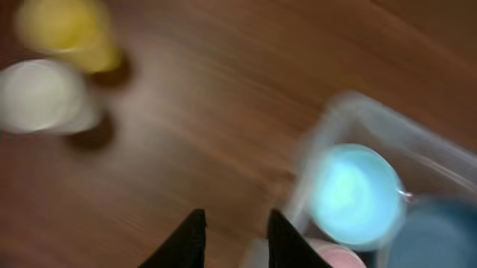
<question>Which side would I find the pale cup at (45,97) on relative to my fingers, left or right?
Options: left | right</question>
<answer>left</answer>
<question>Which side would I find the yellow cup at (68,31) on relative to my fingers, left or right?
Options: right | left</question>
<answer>left</answer>
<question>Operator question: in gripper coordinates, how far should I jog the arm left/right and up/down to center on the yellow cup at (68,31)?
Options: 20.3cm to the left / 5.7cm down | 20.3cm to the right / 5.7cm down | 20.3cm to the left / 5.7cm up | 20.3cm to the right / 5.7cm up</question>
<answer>20.3cm to the left / 5.7cm up</answer>
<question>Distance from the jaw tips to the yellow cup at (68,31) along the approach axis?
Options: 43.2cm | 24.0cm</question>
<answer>24.0cm</answer>
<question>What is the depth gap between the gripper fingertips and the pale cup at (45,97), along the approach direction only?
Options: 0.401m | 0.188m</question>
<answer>0.188m</answer>
